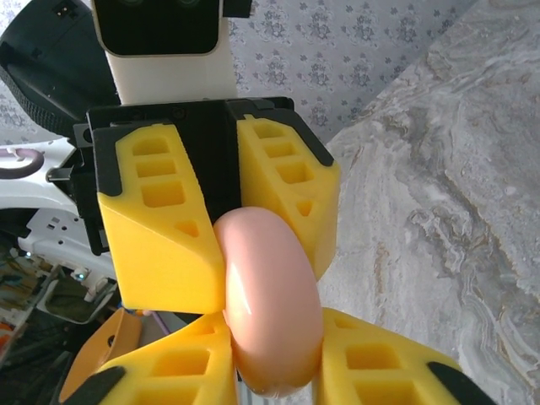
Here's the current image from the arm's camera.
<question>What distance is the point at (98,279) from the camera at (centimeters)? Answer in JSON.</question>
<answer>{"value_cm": 131.0}</answer>
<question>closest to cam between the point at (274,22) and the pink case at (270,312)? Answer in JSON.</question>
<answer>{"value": "pink case at (270,312)"}</answer>
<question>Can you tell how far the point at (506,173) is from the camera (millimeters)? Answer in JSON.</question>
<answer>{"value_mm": 352}</answer>
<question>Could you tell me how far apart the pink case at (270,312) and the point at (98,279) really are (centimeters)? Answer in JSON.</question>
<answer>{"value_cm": 145.1}</answer>
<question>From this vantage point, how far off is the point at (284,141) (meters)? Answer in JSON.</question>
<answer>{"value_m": 0.112}</answer>
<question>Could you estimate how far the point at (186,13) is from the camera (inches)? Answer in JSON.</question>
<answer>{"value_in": 4.4}</answer>
